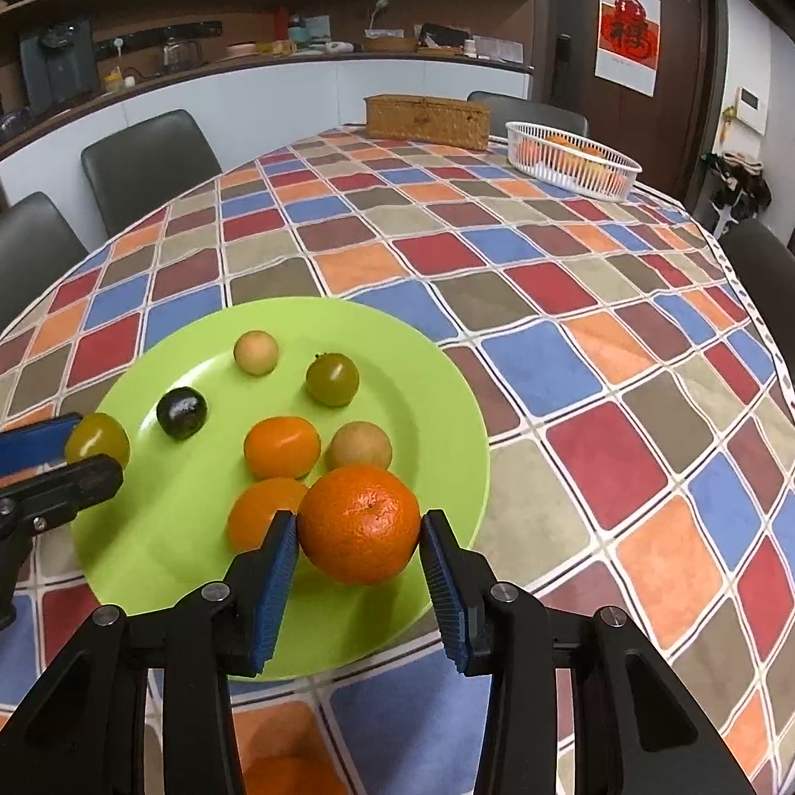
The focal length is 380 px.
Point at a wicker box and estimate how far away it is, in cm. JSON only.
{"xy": [426, 120], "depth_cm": 57.9}
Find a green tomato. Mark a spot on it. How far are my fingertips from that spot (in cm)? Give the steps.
Where the fingertips would meet: pixel (362, 522), depth ≈ 12.9 cm
Green tomato: pixel (332, 378), depth ≈ 19.2 cm
Forward = object depth − fingertip depth = 19.2 − 12.9 = 6.3 cm
Right of the fingertips ≈ -1.5 cm
Down from the fingertips ≈ -5.6 cm
Distance = √(forward² + right² + down²) = √(6.3² + (-1.5)² + (-5.6)²) = 8.6 cm
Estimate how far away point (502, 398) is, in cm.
21.2
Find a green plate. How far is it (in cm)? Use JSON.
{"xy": [150, 560], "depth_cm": 14.9}
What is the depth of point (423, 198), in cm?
40.4
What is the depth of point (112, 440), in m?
0.127
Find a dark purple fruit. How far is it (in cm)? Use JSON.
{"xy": [182, 414], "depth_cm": 18.6}
